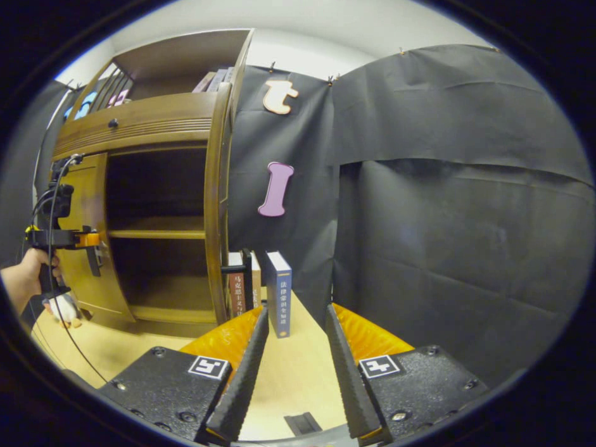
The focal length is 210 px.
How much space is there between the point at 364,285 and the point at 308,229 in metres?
0.516

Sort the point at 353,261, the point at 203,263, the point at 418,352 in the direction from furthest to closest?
the point at 353,261 > the point at 203,263 > the point at 418,352

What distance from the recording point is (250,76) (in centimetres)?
89.9

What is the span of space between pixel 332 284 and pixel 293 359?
2.754 feet

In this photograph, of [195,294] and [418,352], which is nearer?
[418,352]

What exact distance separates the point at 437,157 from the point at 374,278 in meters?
0.595

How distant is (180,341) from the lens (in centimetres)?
45.3

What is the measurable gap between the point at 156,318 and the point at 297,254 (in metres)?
0.909

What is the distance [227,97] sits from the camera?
135 millimetres

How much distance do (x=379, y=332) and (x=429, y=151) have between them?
67.9cm

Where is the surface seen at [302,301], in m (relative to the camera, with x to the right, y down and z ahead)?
(0.032, 0.601, 1.282)

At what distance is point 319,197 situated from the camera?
1188mm

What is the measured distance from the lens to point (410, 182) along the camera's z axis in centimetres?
62.9

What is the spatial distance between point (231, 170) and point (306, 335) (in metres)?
0.939

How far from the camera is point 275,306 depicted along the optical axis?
54.7 cm

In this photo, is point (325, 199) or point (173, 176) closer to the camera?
point (173, 176)

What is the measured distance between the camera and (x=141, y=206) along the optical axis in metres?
0.578

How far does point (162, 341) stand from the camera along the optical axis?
1.395 ft

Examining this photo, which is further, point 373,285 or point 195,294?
point 373,285

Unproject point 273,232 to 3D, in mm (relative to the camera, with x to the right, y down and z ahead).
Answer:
(-139, 60, 1168)

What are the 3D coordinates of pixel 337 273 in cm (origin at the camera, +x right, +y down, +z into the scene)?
(24.6, 34.5, 119.3)

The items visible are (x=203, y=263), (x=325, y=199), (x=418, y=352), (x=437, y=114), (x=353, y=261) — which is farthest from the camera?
(x=325, y=199)

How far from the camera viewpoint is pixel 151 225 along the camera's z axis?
438 mm
